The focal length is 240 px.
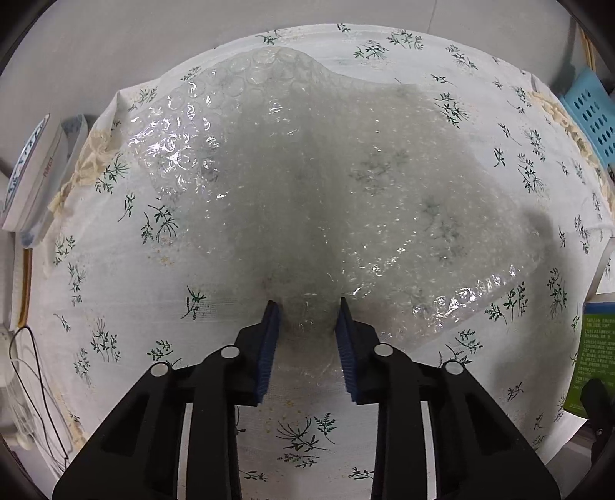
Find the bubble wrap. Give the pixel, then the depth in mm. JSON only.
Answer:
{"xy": [315, 185], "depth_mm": 143}

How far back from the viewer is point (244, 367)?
76 mm

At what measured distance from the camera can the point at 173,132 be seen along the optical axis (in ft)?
0.538

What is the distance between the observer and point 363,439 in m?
0.111

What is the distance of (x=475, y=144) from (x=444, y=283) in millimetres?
122

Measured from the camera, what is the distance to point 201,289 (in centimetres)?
13.6

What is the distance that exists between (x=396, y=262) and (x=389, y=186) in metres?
0.049

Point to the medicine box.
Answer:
[596, 346]

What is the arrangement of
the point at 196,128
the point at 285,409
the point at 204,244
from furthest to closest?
the point at 196,128 → the point at 204,244 → the point at 285,409

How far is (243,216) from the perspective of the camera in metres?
0.143

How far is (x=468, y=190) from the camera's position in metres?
0.135

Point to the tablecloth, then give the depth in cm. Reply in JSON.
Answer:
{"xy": [115, 308], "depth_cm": 13.9}

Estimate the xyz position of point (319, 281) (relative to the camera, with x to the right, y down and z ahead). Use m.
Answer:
(0.008, 0.016, 0.132)

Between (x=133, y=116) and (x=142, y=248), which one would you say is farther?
(x=133, y=116)

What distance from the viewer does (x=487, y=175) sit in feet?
0.448

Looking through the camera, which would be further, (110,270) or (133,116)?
(133,116)

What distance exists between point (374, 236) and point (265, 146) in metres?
0.095

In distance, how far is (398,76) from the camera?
0.161m

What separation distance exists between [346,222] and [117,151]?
219mm

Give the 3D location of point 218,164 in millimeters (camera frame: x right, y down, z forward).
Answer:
(-61, -63, 152)
